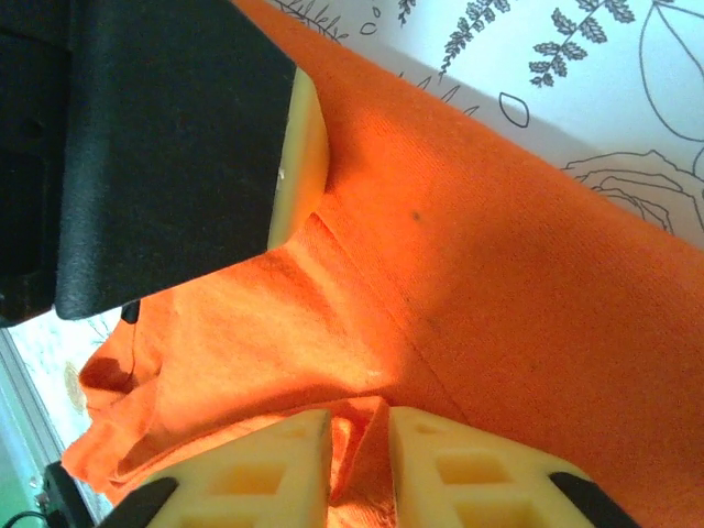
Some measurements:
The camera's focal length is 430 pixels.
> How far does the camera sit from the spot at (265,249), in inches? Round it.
~3 inches
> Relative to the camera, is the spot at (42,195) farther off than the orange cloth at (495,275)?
No
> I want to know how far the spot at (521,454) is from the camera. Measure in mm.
~68 millimetres
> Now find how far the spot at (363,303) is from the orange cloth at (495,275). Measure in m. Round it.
~0.04 metres
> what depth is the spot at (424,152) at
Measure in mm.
~96 millimetres
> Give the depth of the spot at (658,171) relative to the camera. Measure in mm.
~77 millimetres
